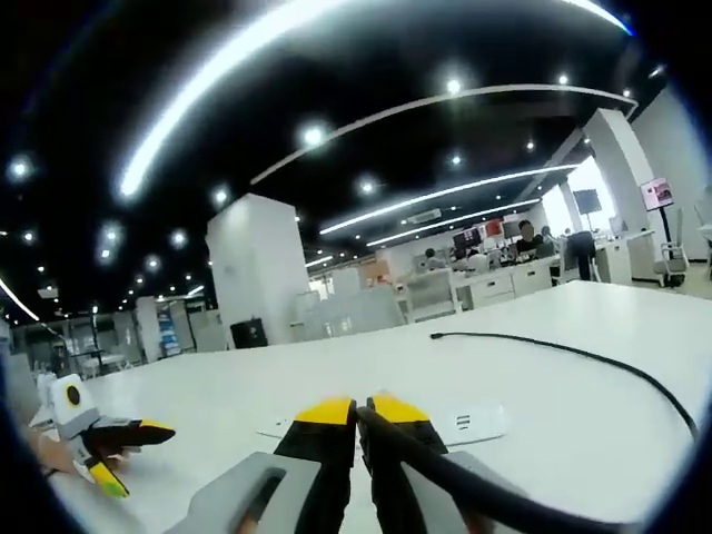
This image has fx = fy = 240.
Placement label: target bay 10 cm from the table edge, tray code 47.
Q: The spot at pixel (x=264, y=333) vs the power strip seen at (x=462, y=423): is the first one nearer the camera? Return a boolean.
A: False
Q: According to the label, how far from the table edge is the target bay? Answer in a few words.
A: 10 cm
Q: Is the spot at pixel (x=397, y=332) less than 0.45 meters out from the lens? Return a boolean.
A: False
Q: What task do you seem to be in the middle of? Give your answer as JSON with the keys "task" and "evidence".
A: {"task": "handling a black cable, possibly to plug it in or lay it out", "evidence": "a black cable is at your gripper's yellow-tipped fingers, and a white object with slots lies on the table just beyond them"}
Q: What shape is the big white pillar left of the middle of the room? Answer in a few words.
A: A tall rectangular block
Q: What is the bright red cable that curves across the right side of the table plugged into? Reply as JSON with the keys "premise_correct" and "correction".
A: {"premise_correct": false, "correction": "The cable on the right side of the table is black, not red, and its visible end lies loose on the table."}
